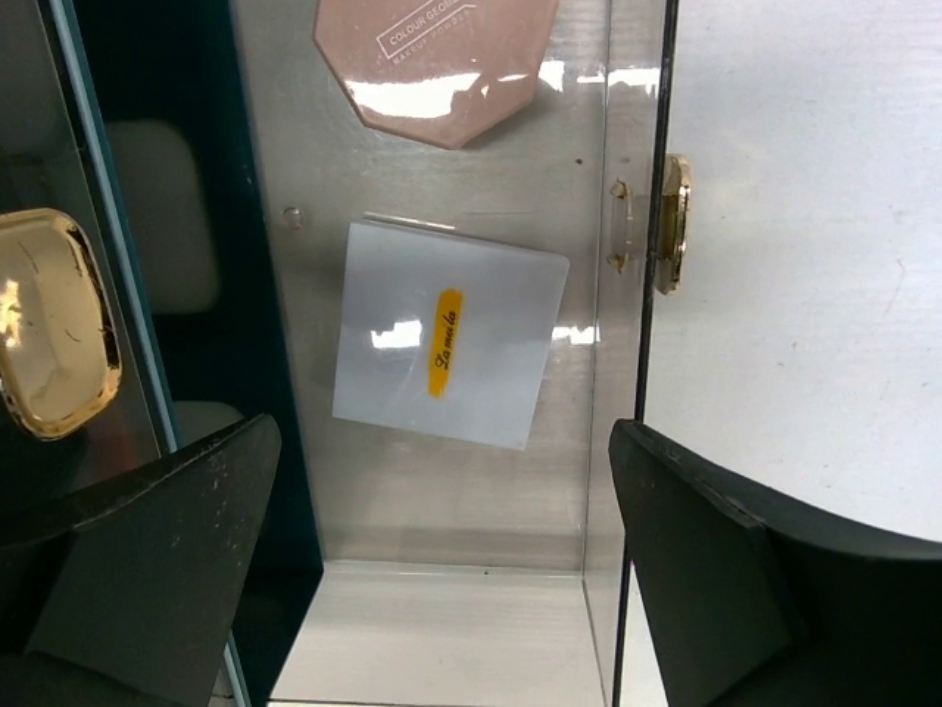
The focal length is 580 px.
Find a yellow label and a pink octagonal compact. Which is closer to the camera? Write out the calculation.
Yellow label: at (446, 351), depth ≈ 22.3 cm
Pink octagonal compact: at (437, 58), depth ≈ 15.8 cm
Comparison: 15.8 < 22.3
Closer to the camera: pink octagonal compact
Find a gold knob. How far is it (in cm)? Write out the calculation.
Position in the image: (674, 223)
Edges: (666, 294), (678, 156)
Apparent size = √((678 - 666)² + (294 - 156)²) = 139 px
Physical size ≈ 3.7 cm
Distance from the camera = focal length · physical size / apparent size = 580 · 3.7 / 139 = 15.4 cm
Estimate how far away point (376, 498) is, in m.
0.255
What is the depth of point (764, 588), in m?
0.074
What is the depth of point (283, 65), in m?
0.192
